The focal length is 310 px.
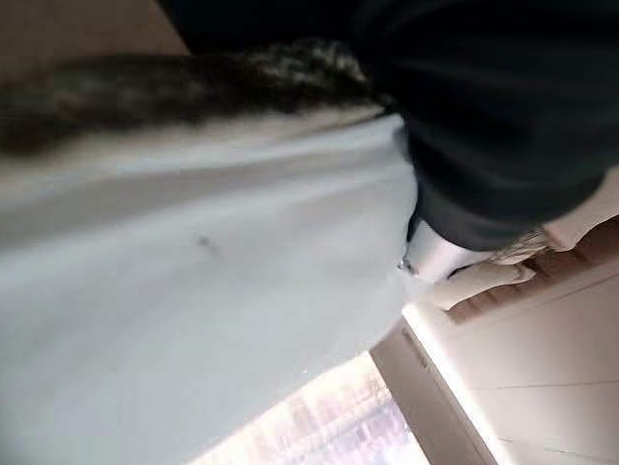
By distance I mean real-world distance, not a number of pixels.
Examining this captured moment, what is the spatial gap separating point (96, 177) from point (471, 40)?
110mm

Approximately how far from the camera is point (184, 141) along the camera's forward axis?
0.313 ft

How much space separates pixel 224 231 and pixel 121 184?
0.109 ft

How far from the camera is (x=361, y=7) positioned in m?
0.09

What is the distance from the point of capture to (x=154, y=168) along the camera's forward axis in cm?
9.1

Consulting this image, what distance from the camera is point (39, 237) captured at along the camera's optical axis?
0.08m

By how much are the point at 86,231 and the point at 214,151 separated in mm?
42

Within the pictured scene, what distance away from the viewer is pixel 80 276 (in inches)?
3.66

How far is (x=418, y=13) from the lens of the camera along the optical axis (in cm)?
8.2

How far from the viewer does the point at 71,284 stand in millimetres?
93

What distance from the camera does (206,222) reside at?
0.344ft

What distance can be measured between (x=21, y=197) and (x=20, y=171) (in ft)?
0.07

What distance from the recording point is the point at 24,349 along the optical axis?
10.2 cm

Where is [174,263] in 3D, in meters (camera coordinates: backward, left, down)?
(-0.106, 0.046, 0.011)

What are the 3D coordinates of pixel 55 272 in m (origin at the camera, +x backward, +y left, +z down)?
(-0.089, 0.072, 0.011)

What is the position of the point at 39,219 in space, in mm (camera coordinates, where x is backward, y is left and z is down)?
(-82, 70, -3)

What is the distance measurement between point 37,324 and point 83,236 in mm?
34
